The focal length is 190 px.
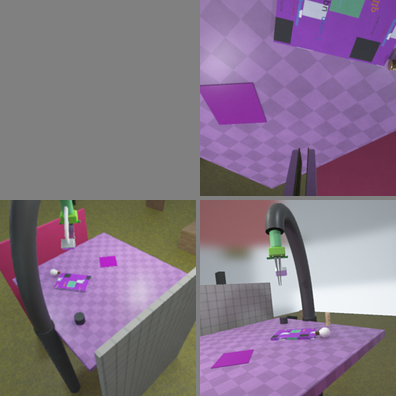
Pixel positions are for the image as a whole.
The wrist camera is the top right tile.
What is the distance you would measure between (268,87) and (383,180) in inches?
19.52

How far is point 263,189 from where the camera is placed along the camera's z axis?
2.422m

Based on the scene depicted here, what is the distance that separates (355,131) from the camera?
40.8 centimetres

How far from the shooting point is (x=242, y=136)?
0.445 metres

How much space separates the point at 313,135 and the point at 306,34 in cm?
23.7

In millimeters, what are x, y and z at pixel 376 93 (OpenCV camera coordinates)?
(147, -9, 336)

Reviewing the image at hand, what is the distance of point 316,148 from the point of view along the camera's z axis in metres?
0.458

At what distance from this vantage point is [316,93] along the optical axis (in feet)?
1.141

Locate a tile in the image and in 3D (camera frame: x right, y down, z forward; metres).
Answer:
(233, 103), at (-0.123, 0.010, 0.378)

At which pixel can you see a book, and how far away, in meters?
(346, 15), 0.245 meters

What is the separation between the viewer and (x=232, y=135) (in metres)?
0.444

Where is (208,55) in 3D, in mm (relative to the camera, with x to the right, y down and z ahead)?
(-141, -68, 317)

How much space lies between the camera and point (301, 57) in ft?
0.996

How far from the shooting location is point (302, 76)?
32.6 centimetres
